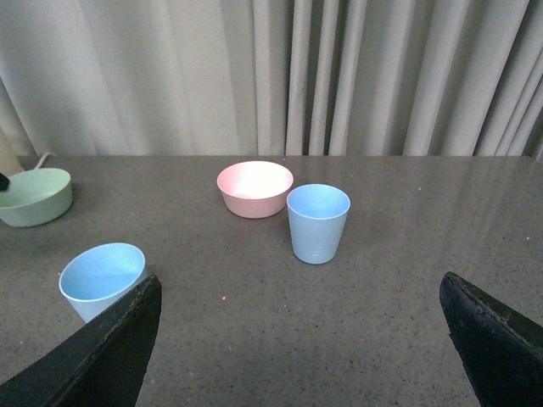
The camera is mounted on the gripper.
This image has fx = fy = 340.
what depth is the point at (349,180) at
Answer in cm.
The point at (349,180) sits about 63.0 cm away.

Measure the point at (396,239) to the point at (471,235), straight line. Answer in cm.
About 11.3 cm, straight-line.

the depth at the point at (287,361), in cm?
Maybe 32.5 cm.

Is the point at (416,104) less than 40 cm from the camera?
No.

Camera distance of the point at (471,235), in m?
Roughly 0.489 m from the viewpoint.

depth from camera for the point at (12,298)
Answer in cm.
Around 39.2 cm.

